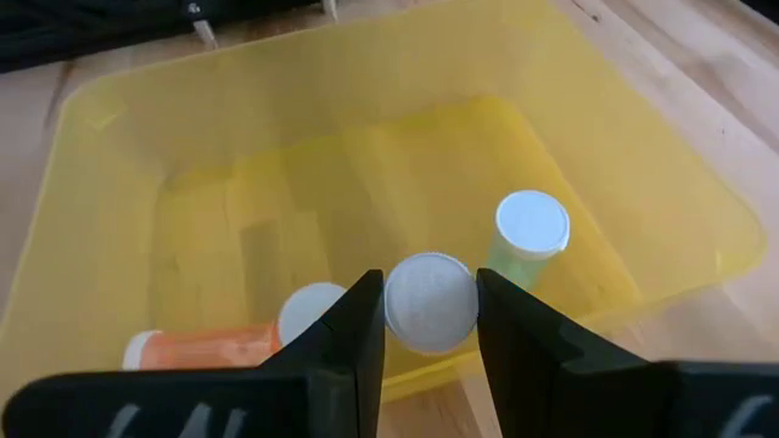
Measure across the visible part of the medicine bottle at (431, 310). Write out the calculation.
Actual size ≈ 2.7 cm
Edge pixels: (431, 253), (431, 353)
Size in pixels = 353 - 253 = 100 px
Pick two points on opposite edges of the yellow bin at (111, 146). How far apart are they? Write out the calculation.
Actual size ≈ 25.8 cm
Edge pixels: (32, 227), (688, 146)
Size in pixels = √((688 - 32)² + (227 - 146)²) = 661 px
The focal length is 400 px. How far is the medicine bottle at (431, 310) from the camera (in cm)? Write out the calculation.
Depth = focal length · actual size / size in pixels = 400 · 2.7 / 100 = 10.8 cm
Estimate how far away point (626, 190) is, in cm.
18.9
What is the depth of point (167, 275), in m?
0.211
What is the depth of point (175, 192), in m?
0.242
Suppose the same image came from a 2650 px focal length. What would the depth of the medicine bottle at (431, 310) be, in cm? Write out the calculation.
Depth = focal length · actual size / size in pixels = 2650 · 2.7 / 100 = 71.6 cm
